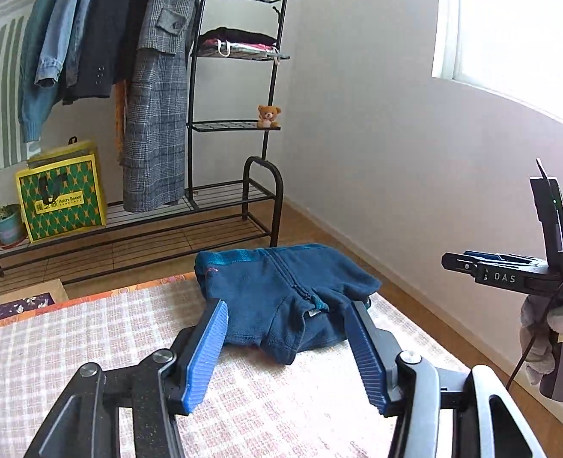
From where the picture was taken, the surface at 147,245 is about 1091 millimetres away.
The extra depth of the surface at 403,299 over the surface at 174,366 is 928 millimetres.
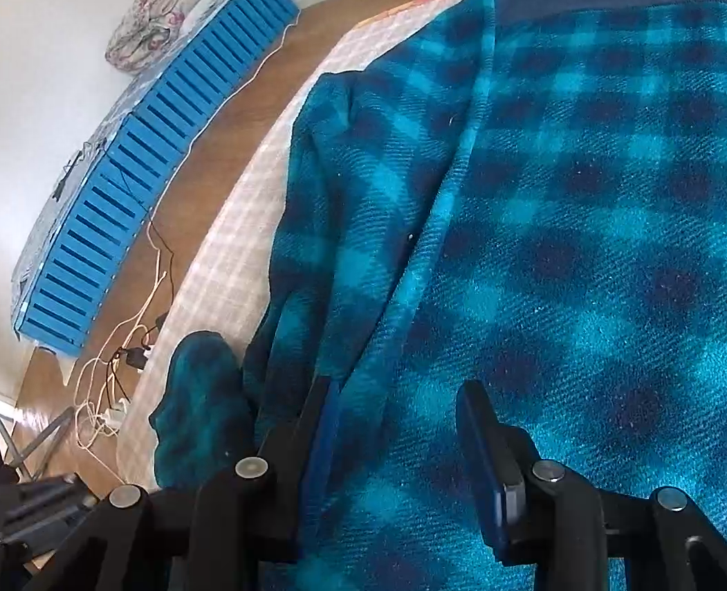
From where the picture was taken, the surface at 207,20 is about 1416 millimetres away.
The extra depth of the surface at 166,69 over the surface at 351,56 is 871 millimetres.
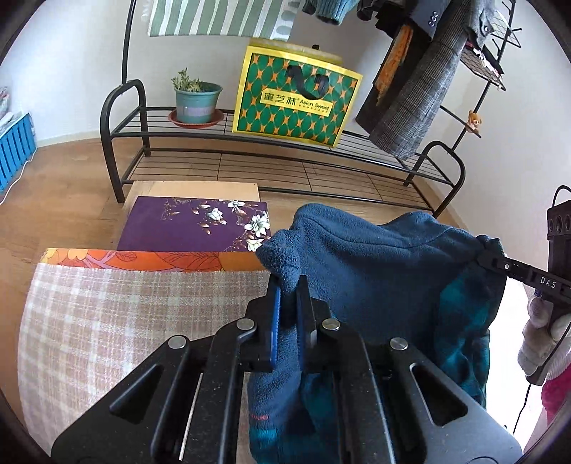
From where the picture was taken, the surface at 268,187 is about 785 millimetres away.
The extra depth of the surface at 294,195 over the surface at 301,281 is 721 millimetres.
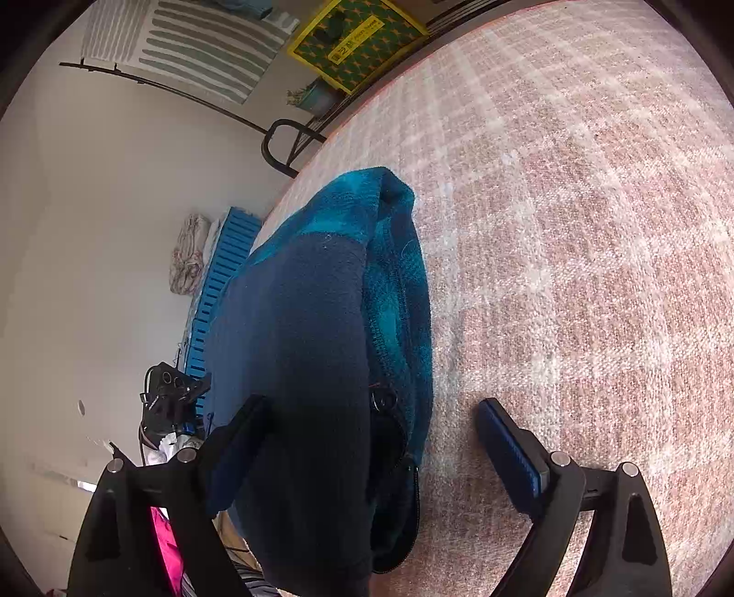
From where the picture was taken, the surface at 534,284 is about 103 millimetres away.
